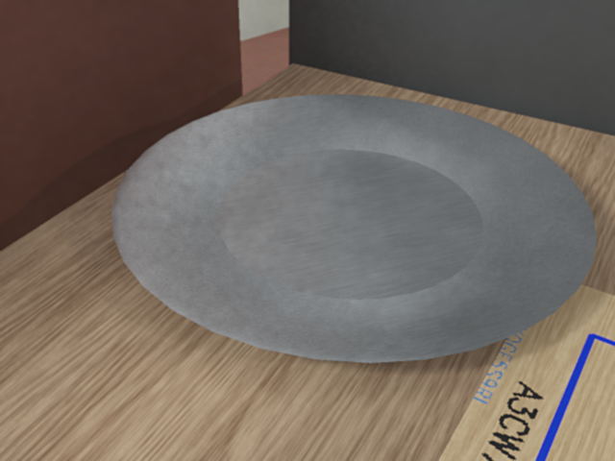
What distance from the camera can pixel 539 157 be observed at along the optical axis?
0.408 metres

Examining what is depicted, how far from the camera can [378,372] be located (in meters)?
0.289

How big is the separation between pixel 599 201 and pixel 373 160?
0.451 ft

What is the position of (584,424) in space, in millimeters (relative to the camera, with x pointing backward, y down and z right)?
(-268, 77, 110)

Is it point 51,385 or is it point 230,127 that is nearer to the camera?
point 51,385

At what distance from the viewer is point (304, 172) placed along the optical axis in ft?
1.368

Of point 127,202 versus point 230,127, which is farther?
point 230,127

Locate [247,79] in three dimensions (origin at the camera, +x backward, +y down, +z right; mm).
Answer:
(-2414, -541, -214)

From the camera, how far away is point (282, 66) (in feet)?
8.249

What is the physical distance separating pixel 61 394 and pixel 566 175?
0.292m

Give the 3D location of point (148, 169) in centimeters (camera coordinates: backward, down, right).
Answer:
(-39.2, -3.5, -9.2)

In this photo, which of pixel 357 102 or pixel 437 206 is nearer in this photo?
pixel 437 206

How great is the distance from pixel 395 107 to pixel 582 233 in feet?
0.556

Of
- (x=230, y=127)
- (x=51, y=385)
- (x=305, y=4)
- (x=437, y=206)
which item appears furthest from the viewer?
(x=305, y=4)

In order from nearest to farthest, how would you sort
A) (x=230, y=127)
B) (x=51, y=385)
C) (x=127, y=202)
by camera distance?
(x=51, y=385) → (x=127, y=202) → (x=230, y=127)

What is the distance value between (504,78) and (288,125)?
17.3cm

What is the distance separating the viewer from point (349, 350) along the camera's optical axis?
0.275m

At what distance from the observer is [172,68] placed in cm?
53.1

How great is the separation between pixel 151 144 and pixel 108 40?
0.318 ft

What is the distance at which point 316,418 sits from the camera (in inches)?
10.58

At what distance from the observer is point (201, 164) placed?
40.9 centimetres

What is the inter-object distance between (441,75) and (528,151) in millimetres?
137

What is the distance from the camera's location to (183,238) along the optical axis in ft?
1.142
